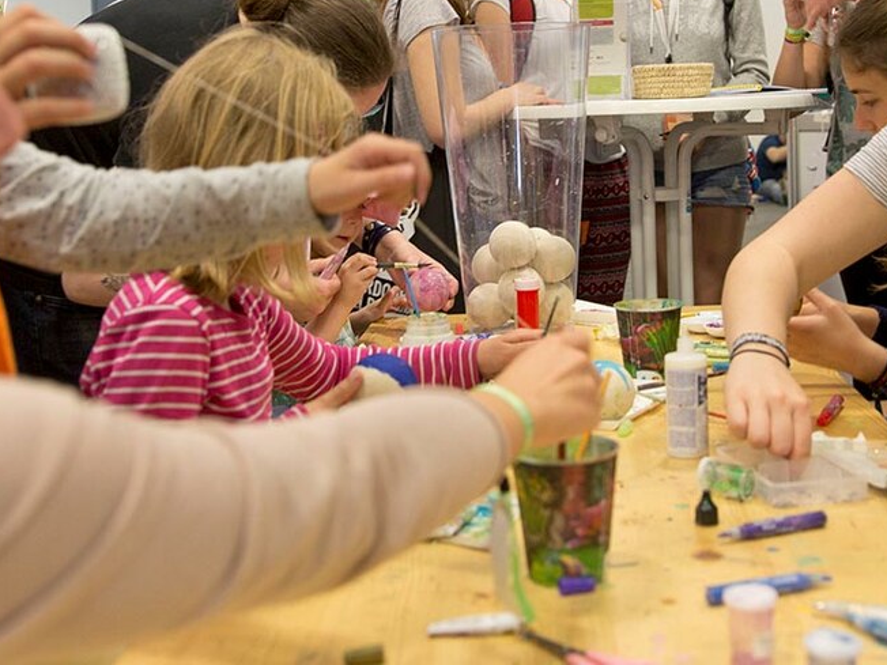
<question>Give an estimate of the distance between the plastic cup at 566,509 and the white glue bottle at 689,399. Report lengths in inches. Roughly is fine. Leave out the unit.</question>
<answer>16</answer>
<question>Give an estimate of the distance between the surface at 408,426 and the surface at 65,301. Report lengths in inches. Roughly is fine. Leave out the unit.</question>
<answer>52</answer>
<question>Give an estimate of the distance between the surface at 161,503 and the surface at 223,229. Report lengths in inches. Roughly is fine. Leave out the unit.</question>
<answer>19</answer>
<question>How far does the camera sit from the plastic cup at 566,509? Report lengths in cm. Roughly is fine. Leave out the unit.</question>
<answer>161</answer>
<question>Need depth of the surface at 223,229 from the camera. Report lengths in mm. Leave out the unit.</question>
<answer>1632</answer>
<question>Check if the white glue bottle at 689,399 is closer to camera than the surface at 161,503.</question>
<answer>No</answer>
